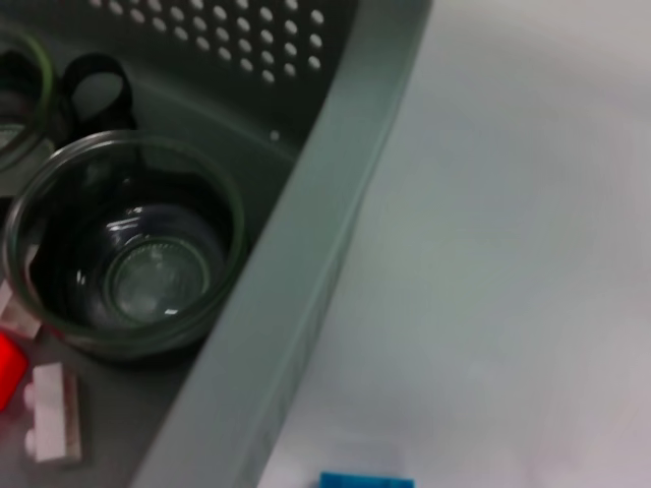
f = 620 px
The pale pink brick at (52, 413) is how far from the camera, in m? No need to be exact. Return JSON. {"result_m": 0.20}
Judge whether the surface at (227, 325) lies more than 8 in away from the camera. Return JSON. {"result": false}
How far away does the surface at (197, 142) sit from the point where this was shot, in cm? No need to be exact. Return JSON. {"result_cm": 27}
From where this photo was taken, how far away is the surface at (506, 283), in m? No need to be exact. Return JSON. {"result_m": 0.25}
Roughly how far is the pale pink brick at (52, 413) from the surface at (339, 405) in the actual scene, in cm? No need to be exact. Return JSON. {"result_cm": 10}
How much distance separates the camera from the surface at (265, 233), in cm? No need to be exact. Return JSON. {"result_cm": 8}
